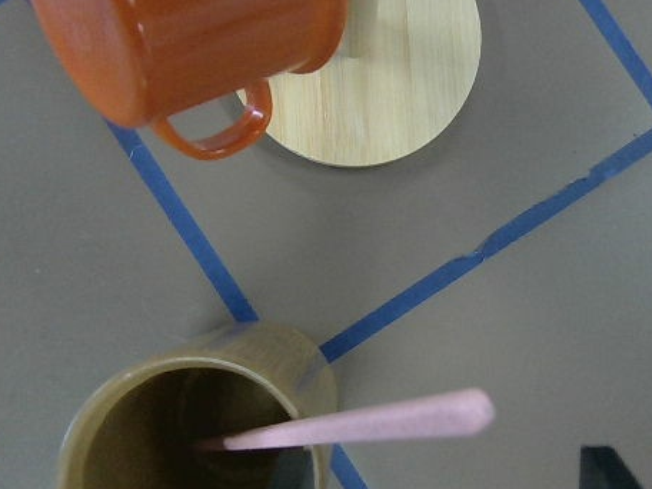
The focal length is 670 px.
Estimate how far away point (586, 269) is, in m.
0.342
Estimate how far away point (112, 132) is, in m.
0.332
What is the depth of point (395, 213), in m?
0.338
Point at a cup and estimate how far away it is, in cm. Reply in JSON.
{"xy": [172, 3], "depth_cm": 16.9}
